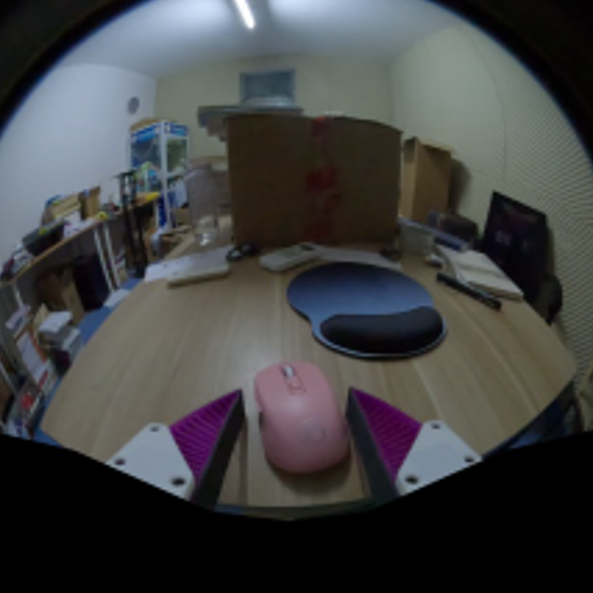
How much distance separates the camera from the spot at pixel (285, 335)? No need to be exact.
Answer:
about 28cm
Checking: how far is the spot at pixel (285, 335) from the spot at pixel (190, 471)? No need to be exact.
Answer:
about 22cm
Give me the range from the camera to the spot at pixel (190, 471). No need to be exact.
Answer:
about 7cm
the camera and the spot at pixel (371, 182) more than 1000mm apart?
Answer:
no
